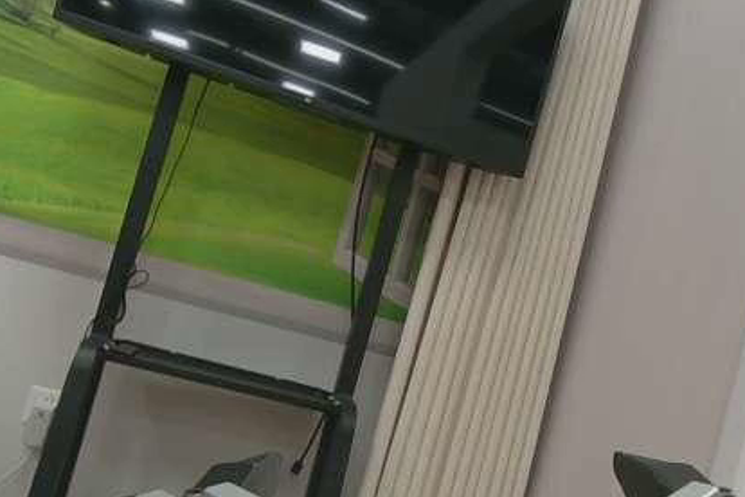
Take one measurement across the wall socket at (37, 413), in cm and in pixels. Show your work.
True size ≈ 13.9 cm
Edge pixels: (26, 448), (46, 388)
Apparent size = √((46 - 26)² + (448 - 388)²) = 63 px
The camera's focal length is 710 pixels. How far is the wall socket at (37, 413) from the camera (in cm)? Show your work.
Depth = focal length × true size / apparent size = 710 × 13.9 / 63 = 156.7 cm
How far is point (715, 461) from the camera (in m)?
1.089
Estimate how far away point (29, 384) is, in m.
1.559
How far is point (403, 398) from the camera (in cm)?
161.0
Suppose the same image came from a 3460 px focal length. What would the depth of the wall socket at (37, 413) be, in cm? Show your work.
Depth = focal length × true size / apparent size = 3460 × 13.9 / 63 = 763.4 cm
